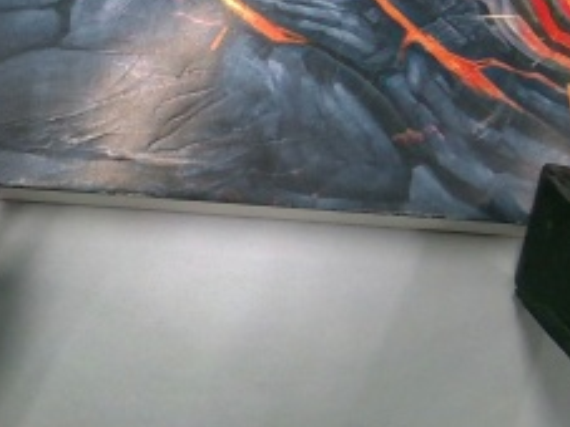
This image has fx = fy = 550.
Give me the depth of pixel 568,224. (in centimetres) Approximately 8.1 centimetres.
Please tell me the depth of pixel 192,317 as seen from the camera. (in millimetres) Around 92 millimetres.
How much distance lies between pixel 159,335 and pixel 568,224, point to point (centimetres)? That's roughly 6.4 centimetres.
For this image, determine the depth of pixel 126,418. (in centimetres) Around 8.5 centimetres.
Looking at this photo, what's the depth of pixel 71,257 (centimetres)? Somewhere near 9.2 centimetres.
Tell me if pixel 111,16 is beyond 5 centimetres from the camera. Yes.
